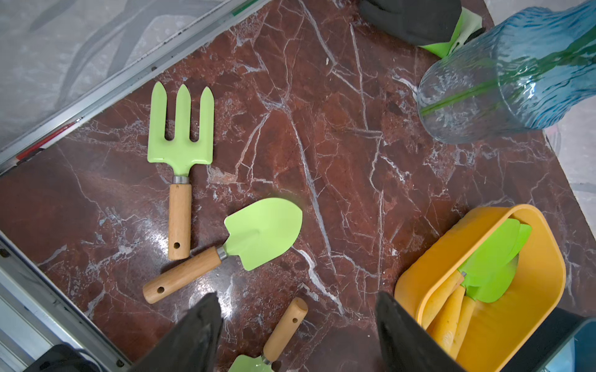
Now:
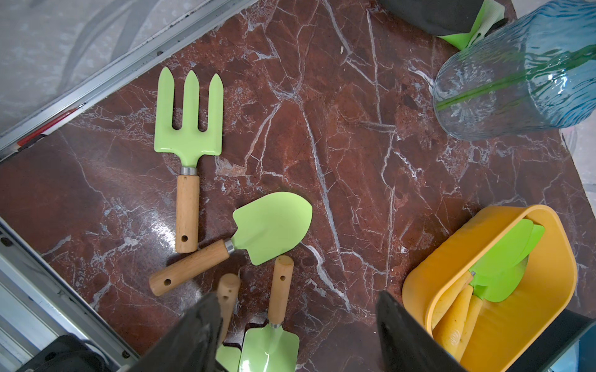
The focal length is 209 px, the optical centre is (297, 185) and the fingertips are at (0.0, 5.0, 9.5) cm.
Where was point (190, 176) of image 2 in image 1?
[182, 185]
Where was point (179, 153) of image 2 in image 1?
[171, 163]
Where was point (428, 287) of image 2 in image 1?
[418, 289]
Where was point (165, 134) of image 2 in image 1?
[158, 145]
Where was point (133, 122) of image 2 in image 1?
[127, 134]
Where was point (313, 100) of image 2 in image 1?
[301, 109]
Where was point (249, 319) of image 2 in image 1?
[243, 324]
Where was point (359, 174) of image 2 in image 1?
[348, 179]
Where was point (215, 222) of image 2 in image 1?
[208, 229]
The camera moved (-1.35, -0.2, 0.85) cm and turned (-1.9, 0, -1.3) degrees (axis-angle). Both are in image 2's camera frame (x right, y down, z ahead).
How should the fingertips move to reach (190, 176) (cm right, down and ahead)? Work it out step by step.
In image 1: (182, 185)
Lens distortion: small
With the camera's turn undone = (182, 185) rotated by (1.9, 0, 1.3) degrees = (182, 175)
Shift in x = 182 - 190 = -8 px, too small to triangulate
Depth ~ 23.0 cm
Right of the camera = (x - centre x) * depth / focal length = (190 - 297) * 23.0 / 209 = -11.8 cm
Down from the camera = (y - centre y) * depth / focal length = (176 - 185) * 23.0 / 209 = -1.0 cm
Offset = (right, down, depth) - fingertips = (-11.8, -1.0, 23.0) - (0.0, 5.0, 9.5) = (-11.8, -6.0, 13.5) cm
Would the fingertips close on that exact spot? no
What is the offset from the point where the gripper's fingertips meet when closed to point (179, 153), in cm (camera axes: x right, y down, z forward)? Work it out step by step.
In image 1: (171, 163)
Lens distortion: small
With the camera's turn undone = (171, 163) rotated by (1.9, 0, 1.3) degrees = (171, 153)
Shift in x = 171 - 179 = -8 px, too small to triangulate
Depth ~ 23.1 cm
Right of the camera ~ -13.0 cm
Down from the camera ~ -3.3 cm
Offset = (right, down, depth) - fingertips = (-13.0, -3.3, 23.1) - (0.0, 5.0, 9.5) = (-13.0, -8.3, 13.6) cm
Would the fingertips close on that exact spot? no
